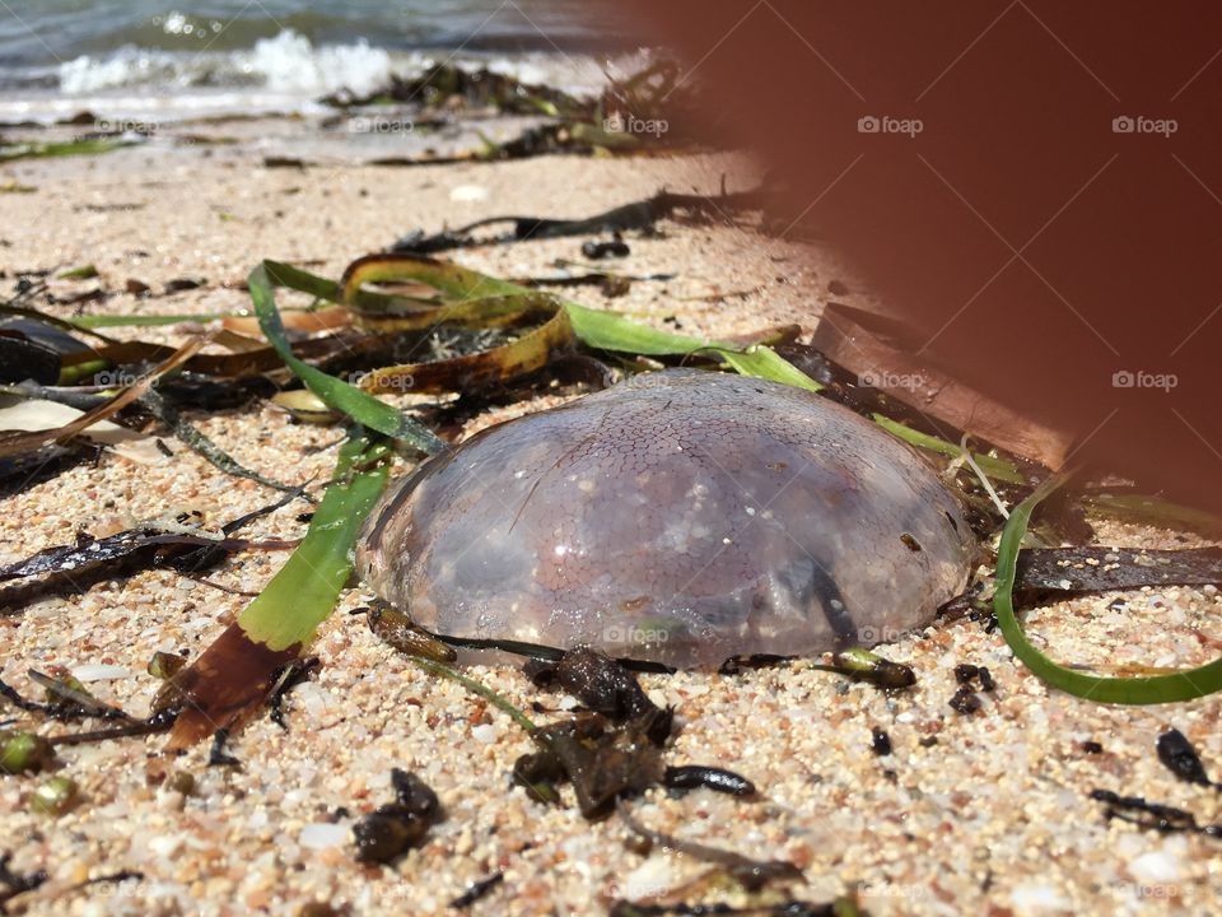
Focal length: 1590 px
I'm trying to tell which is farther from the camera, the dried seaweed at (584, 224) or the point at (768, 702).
the dried seaweed at (584, 224)
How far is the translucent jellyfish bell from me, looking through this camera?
41.9 centimeters
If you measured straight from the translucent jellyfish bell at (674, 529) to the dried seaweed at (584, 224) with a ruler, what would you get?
36.9 centimeters
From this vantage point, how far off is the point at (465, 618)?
42.5 centimeters
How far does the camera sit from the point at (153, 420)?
57.0 centimeters
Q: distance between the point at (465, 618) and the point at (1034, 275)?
17.6 centimeters
